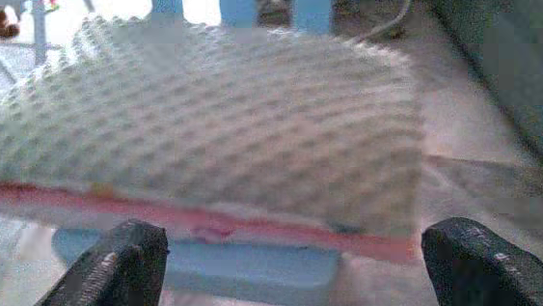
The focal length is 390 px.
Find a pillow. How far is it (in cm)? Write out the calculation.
Pixel: (209, 116)
Edges: (13, 91), (421, 143)
Size in the image = √((421 − 13)² + (143 − 91)²) = 411 px
Real size ≈ 35.9 cm
Distance = focal length × real size ÷ size in the image = 390 × 35.9 ÷ 411 = 34.1 cm
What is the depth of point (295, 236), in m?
0.333
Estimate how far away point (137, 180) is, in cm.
30.9
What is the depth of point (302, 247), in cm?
34.7
